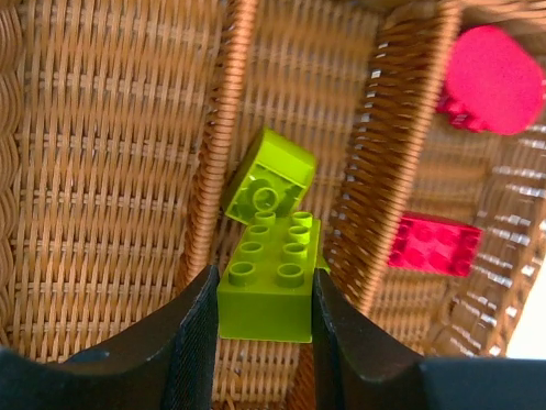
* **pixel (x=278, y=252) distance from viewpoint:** 0.156 m
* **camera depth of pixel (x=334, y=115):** 0.240 m
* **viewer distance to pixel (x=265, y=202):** 0.221 m
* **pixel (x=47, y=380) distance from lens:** 0.041 m
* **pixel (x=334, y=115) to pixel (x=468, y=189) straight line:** 0.104 m
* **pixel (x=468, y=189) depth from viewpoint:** 0.271 m
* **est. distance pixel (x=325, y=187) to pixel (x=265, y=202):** 0.046 m
